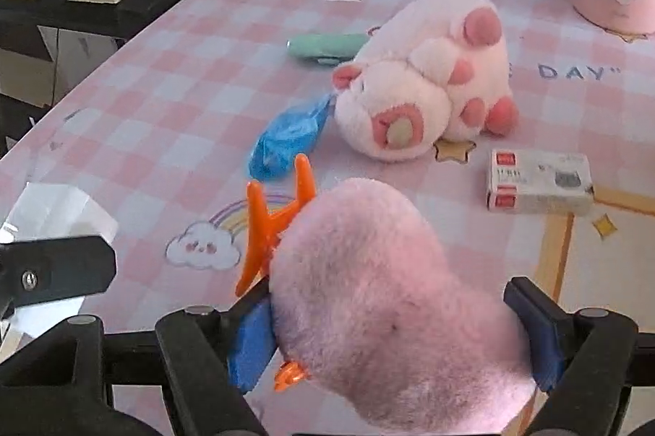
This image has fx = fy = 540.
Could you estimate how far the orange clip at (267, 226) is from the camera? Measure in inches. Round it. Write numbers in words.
Five inches.
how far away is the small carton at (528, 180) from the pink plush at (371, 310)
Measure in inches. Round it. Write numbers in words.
Seven inches.
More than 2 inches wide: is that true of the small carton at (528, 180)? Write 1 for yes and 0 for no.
0
